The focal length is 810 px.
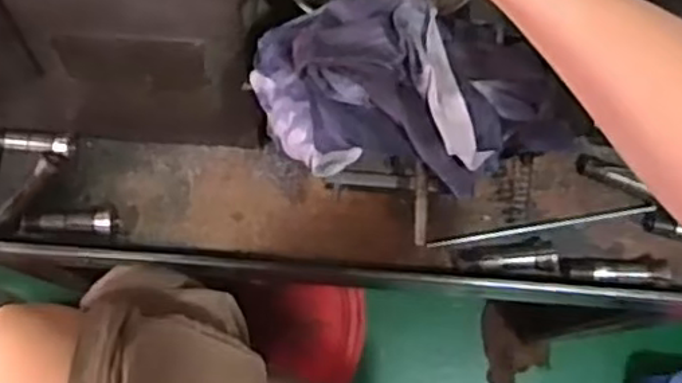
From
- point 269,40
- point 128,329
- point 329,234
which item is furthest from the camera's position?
point 329,234

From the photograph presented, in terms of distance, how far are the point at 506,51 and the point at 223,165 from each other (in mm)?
307

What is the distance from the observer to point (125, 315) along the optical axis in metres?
0.44

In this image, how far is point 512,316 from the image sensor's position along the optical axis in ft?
4.35

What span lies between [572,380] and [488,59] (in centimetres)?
100.1

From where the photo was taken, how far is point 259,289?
0.99 metres

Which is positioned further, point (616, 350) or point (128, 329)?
point (616, 350)

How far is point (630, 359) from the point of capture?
52.25 inches

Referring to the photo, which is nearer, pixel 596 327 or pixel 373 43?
pixel 373 43

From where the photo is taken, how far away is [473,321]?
51.89 inches

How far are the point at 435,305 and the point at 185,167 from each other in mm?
710

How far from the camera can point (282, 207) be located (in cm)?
66.5

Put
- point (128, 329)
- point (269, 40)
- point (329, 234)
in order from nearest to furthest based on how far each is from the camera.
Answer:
1. point (128, 329)
2. point (269, 40)
3. point (329, 234)

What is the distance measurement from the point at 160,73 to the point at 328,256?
0.685 ft

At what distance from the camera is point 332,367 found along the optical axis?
0.94 m

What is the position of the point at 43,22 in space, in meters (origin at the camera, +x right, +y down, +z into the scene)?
(-0.187, -0.106, 0.499)

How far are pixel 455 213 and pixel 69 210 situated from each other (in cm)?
31.8

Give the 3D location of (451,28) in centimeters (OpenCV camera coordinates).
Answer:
(6.3, -9.3, 46.3)

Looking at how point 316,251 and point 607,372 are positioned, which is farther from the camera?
point 607,372

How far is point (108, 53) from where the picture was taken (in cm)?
52.9

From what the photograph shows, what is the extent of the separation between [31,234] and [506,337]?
876mm

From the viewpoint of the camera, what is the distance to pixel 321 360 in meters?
0.95

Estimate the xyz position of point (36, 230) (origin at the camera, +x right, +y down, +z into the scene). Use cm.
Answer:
(-24.6, 3.2, 64.6)
